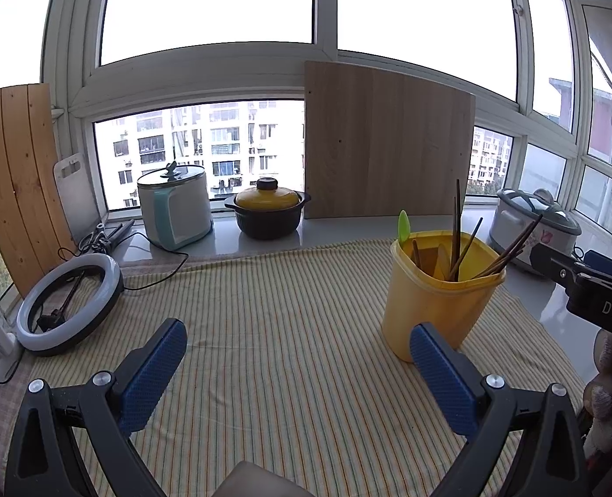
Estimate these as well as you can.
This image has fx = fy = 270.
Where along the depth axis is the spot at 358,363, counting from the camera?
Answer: Somewhere near 320 mm.
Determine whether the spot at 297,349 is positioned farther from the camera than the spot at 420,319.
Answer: Yes
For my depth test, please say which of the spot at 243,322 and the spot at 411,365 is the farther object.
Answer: The spot at 243,322 is further.
